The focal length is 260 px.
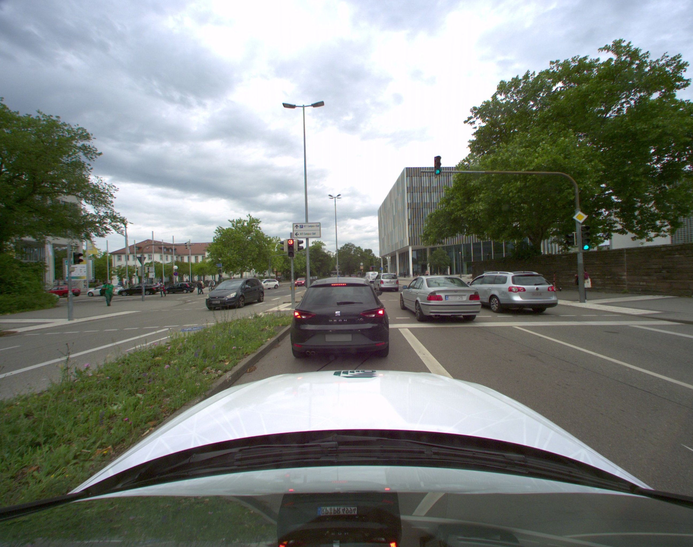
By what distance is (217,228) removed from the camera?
4370 cm

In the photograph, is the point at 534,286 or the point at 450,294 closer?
the point at 450,294

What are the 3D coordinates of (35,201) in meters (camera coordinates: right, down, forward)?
(-24.44, -5.40, 20.07)

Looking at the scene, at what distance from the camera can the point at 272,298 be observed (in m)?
19.7

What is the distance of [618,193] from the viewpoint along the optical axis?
17.8 m

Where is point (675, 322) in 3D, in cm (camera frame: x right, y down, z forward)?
(893, 138, 715)

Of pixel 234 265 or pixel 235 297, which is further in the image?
pixel 234 265

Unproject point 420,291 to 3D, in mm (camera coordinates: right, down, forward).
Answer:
(2144, 598, 8033)

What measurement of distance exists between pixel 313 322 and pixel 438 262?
4813 centimetres

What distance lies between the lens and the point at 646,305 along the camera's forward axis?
974 centimetres

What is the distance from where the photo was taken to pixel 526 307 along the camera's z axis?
27.0ft

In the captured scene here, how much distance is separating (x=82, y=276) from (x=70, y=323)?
127 ft

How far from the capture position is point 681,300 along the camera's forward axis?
10.2 metres

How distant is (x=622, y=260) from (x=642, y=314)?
268 inches

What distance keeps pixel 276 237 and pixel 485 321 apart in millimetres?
71666

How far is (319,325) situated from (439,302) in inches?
145

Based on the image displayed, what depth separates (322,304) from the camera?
14.1 feet

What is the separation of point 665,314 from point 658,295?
17.5 ft

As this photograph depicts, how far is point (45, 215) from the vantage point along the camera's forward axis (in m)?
22.6

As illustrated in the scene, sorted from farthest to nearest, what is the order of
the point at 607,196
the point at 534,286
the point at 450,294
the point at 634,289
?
the point at 607,196
the point at 634,289
the point at 534,286
the point at 450,294

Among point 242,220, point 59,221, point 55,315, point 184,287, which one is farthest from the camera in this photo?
point 242,220

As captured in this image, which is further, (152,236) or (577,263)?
(152,236)

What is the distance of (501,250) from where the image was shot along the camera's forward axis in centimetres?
5965
